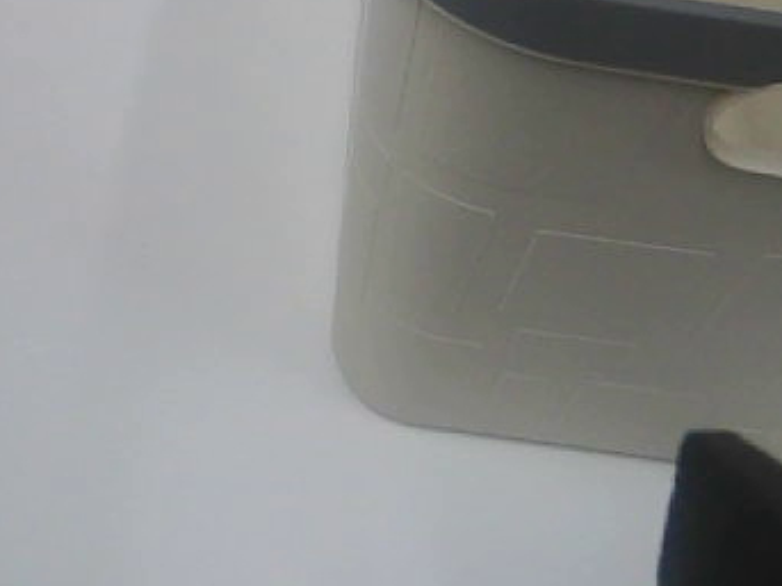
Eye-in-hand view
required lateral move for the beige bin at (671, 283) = right
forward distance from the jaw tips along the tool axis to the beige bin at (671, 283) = 0.174 m
